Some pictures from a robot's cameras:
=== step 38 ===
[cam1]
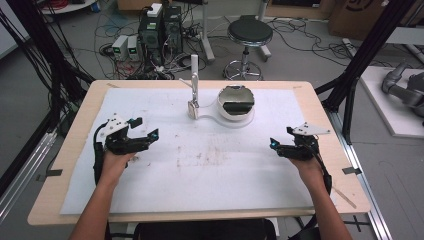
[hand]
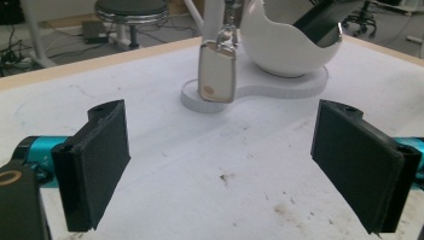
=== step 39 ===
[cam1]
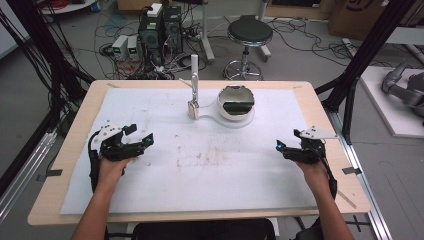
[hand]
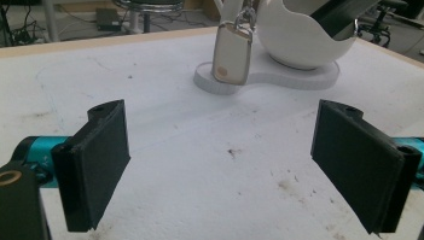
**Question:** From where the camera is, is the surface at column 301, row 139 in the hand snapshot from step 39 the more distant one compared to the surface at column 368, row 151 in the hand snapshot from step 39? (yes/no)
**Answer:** Yes.

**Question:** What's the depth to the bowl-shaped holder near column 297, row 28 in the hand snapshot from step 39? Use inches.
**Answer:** About 12.6 inches.

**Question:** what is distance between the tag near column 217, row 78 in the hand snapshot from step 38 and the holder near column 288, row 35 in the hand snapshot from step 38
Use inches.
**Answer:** About 4.0 inches.

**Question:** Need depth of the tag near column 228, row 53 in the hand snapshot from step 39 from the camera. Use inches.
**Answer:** About 11.5 inches.

